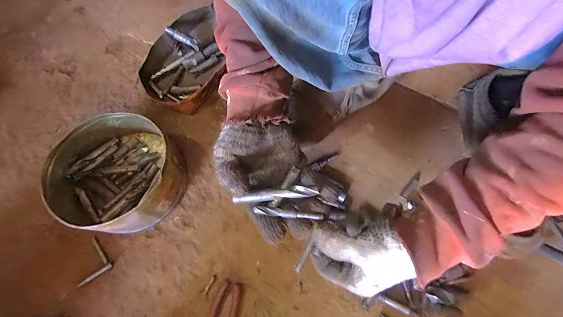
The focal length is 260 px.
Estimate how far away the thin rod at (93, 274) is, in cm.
43.4
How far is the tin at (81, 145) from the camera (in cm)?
45.9
